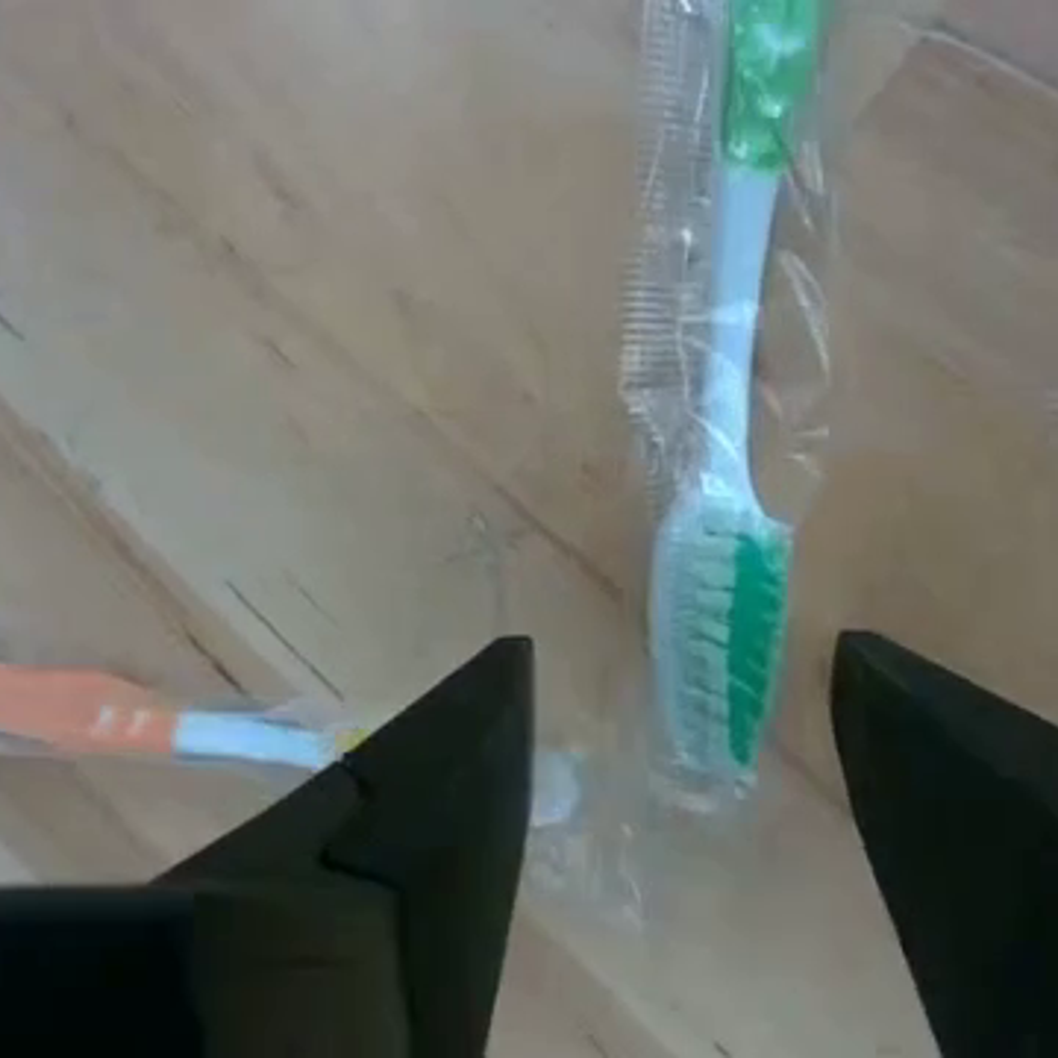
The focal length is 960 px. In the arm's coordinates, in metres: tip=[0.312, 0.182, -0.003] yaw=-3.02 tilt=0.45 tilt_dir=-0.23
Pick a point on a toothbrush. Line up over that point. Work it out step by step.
Toothbrush: pixel (724, 545)
Spot straight below the gripper: (708, 679)
Gap right in the image ≈ 0.001 m
Gap up in the image ≈ 0.016 m
Image right, in the arm's axes = (cos(yaw), sin(yaw)) = (cos(-3.02), sin(-3.02)) = (-0.993, -0.121)
Image up, in the arm's axes = (-sin(yaw), cos(yaw)) = (0.121, -0.993)
Move = gap right · image right + gap up · image up = 0.001 · (-0.993, -0.121) + 0.016 · (0.121, -0.993) = (0.001, -0.016) m
Goal = tip + move = (0.312, 0.182) + (0.001, -0.016) = (0.313, 0.166) m
Length of the move = √(0.001² + (-0.016)²) = 0.016 m
Lined up before moving (within 0.02 m)? 0.016 < 0.02, so yes
